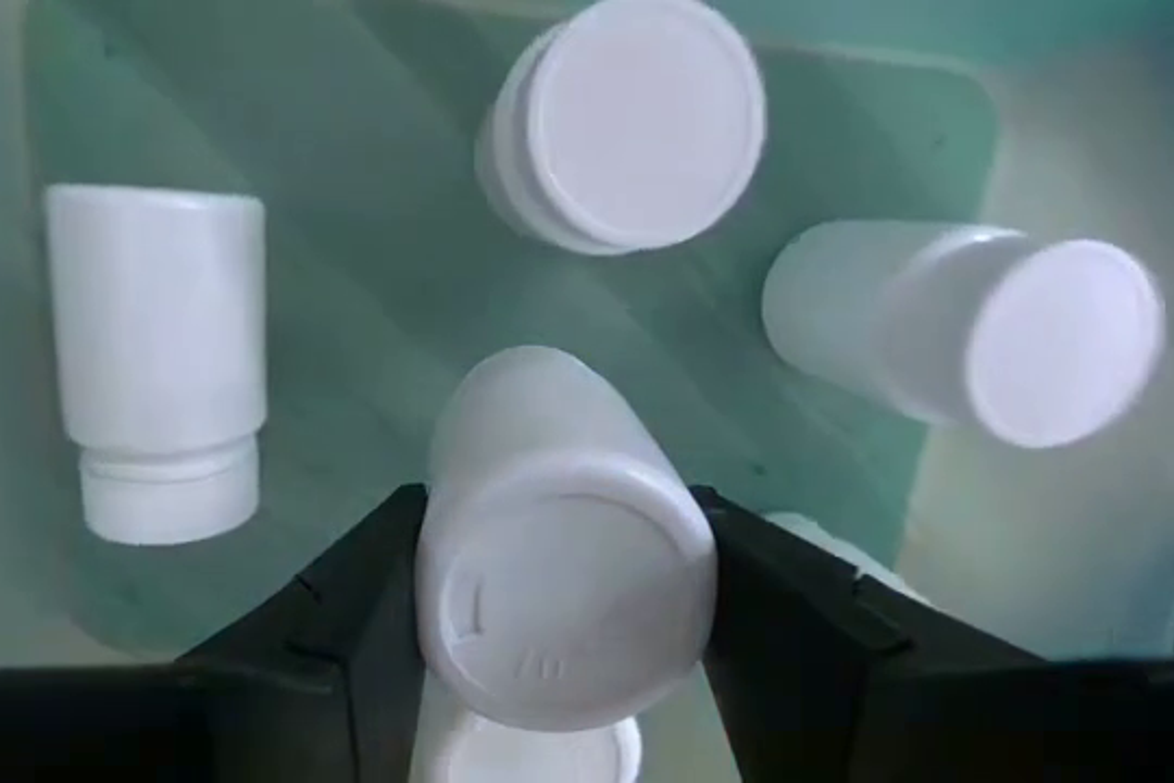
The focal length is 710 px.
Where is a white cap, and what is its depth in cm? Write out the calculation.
Location: (161, 501)
Endpoints: (168, 459), (175, 542)
Size in pixels = sqrt((175 - 168)^2 + (542 - 459)^2) = 83 px
Physical size: about 1.7 cm
Depth = focal length * physical size / size in pixels = 710 * 1.7 / 83 = 14.5 cm
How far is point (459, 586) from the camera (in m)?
0.084
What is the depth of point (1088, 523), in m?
0.207
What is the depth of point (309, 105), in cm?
16.0
